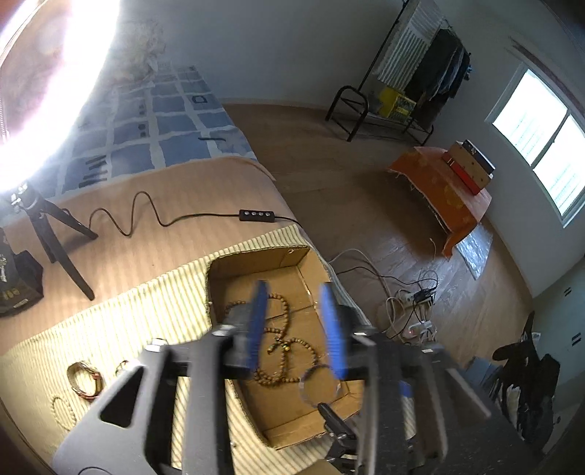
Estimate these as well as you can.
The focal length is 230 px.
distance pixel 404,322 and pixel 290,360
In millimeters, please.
Somewhere around 707mm.
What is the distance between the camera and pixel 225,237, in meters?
The camera is 0.389m from pixel 225,237.
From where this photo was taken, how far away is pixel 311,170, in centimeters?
Estimated at 118.2cm.
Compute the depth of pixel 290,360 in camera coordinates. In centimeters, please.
It's roughly 29.0cm from the lens.
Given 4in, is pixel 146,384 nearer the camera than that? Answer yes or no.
Yes.
